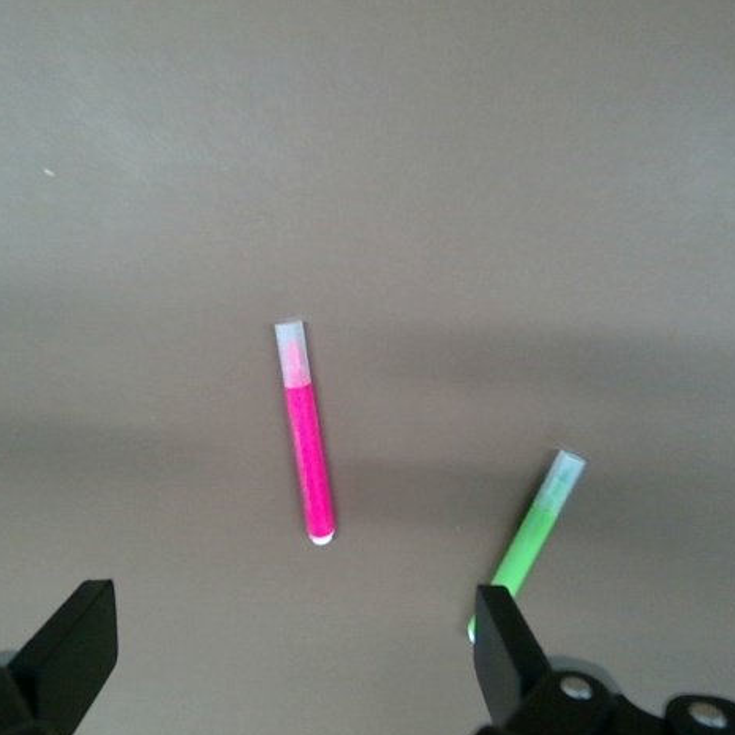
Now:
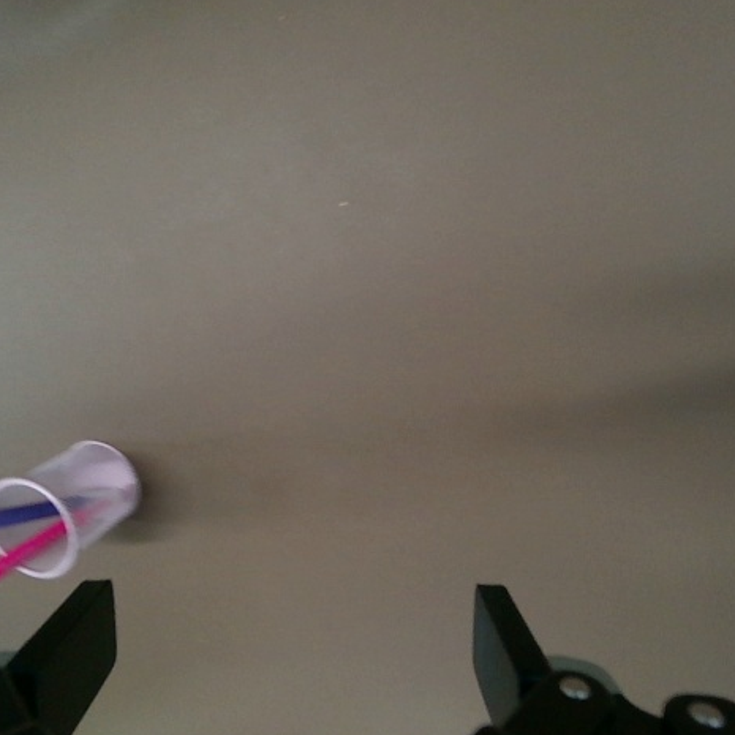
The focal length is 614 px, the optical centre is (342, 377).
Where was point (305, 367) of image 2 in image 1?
out of view
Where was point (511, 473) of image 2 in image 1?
[169, 568]
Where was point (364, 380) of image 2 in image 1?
[12, 409]
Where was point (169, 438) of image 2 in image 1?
out of view
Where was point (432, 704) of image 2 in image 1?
out of view
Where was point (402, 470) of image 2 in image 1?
[36, 533]
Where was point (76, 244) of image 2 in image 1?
out of view
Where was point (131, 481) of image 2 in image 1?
out of view
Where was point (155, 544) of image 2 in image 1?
out of view
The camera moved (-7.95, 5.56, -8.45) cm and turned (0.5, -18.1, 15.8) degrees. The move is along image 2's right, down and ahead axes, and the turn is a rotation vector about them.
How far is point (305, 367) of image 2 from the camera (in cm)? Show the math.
Same point in image 1: out of view, so can't triangulate
Depth by eye ≈ 49.4 cm
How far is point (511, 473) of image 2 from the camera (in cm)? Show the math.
Same point in image 1: (169, 568)
Lens distortion: small
Corrected for the turn = (169, 568) rotated by (-0.5, 18.1, -15.8) degrees = (422, 582)
Shift in y = 582 - 473 = 109 px
Pixels from centre = 582 - 377 = 205 px
Depth = (focal length × move down - pixels from centre × move ahead) / shift = (614 × 5.56 - 205 × (-8.45)) / 109 = (3413.84 - (-1732.25)) / 109 = 5146.09 / 109 = 47.2 cm
